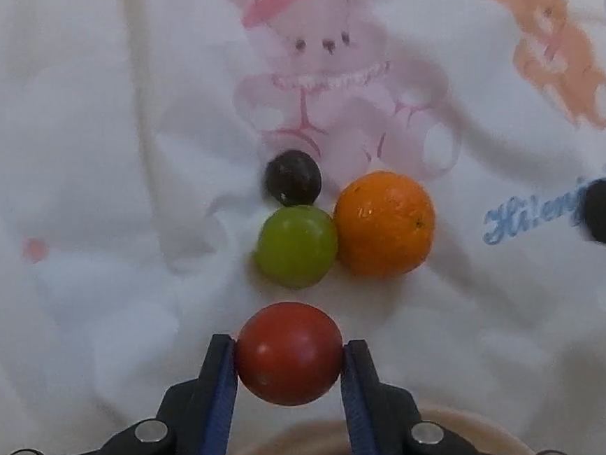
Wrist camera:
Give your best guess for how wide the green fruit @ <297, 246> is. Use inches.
1.2 in

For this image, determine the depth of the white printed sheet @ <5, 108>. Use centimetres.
15.0 cm

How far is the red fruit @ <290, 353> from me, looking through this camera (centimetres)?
11.1 cm

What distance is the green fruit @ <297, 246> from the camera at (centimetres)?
15.5 cm

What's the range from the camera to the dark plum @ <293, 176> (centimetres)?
17.8 cm

